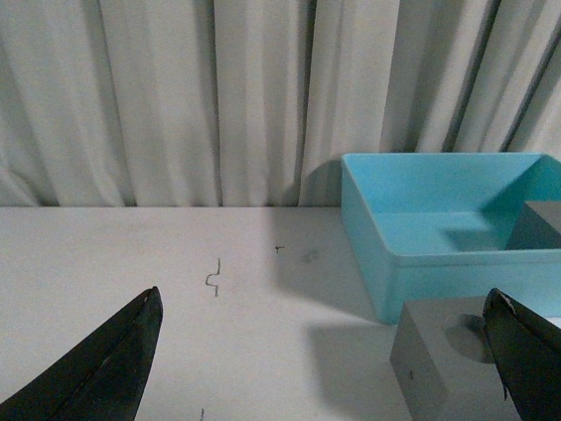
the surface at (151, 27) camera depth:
18.5 in.
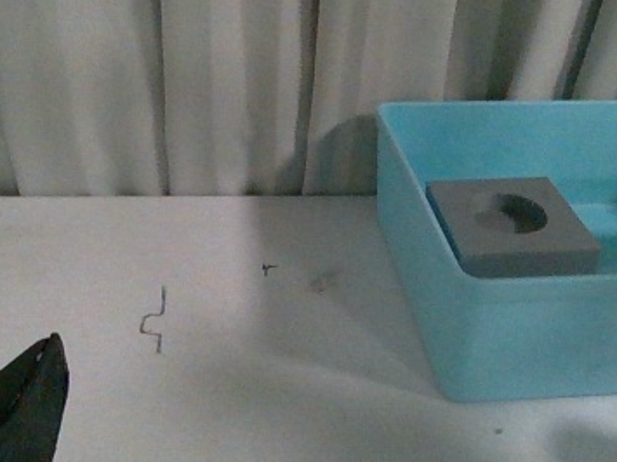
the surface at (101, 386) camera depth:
17.3 in.
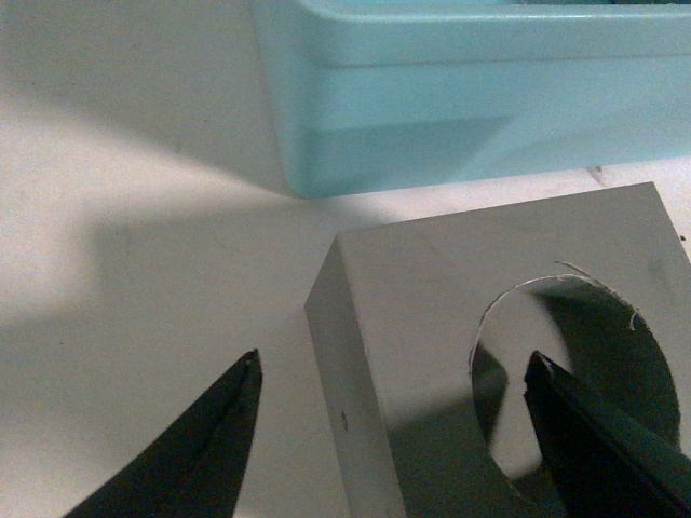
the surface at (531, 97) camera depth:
5.0 in.
